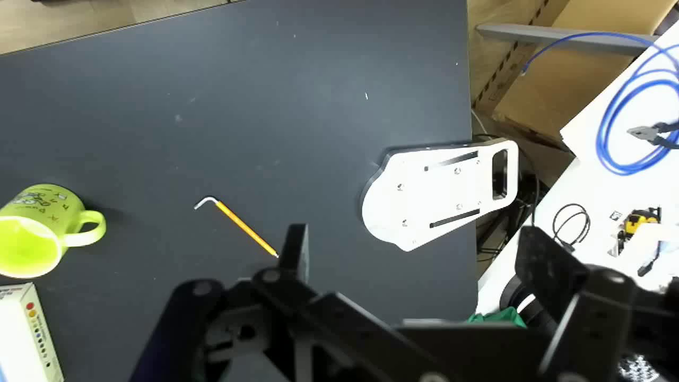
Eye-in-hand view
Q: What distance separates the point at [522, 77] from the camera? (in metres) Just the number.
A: 1.265
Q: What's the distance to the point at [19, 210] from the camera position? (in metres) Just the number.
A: 0.458
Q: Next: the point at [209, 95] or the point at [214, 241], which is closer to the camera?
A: point at [209, 95]
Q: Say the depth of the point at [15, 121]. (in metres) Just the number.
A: 0.489
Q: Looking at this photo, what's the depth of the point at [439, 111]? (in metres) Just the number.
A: 0.629
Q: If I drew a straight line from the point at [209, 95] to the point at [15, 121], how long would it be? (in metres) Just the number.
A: 0.237
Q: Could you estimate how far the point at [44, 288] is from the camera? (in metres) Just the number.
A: 0.591
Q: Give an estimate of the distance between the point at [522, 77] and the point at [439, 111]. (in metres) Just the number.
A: 0.804
